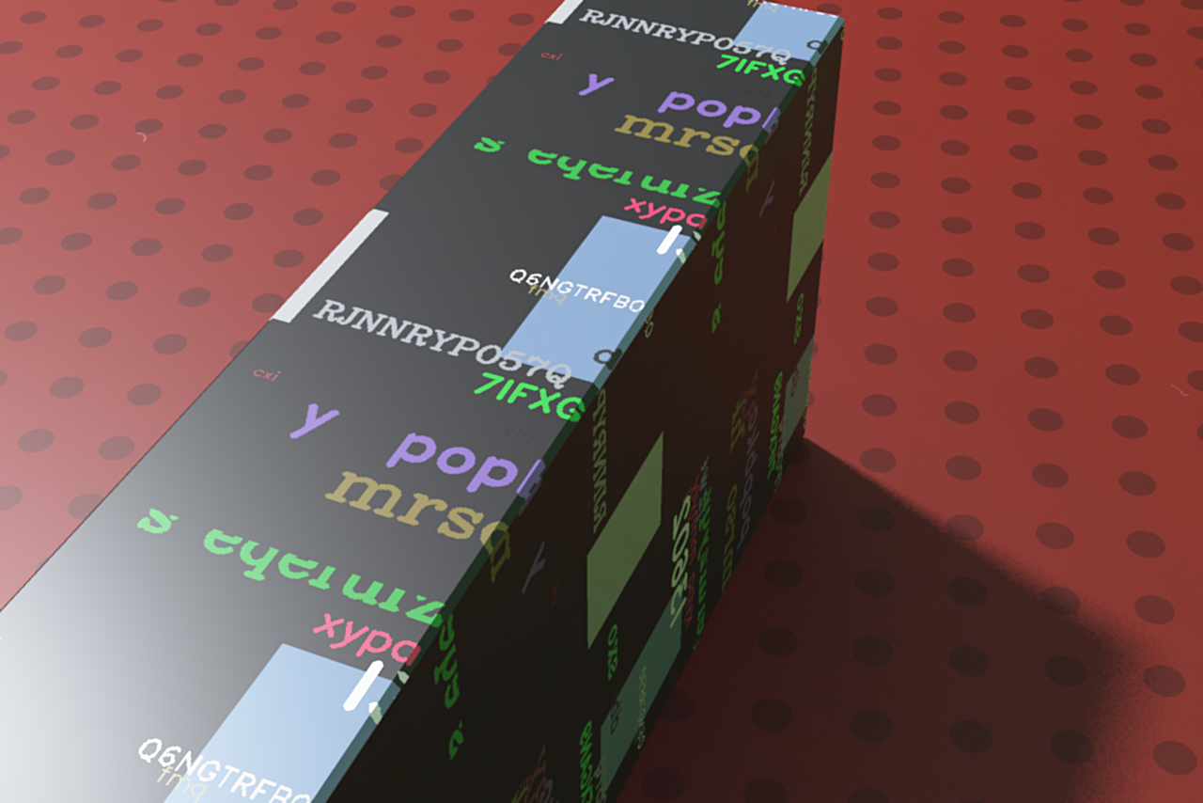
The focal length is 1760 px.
Estimate the distance between the camera and the point at <420, 741>. -> 17.1 cm.
Tell me: the point at <544, 27> or the point at <223, 642>, which is nearer the camera? -> The point at <223, 642>.
Tell me how far into the scene the point at <823, 283> sits, measured from the camera. -> 34.6 cm.
What depth does the camera see the point at <265, 307> at? -> 34.0 cm.
Estimate the true distance between the point at <544, 27> and the point at <420, 741>. -> 12.2 cm.
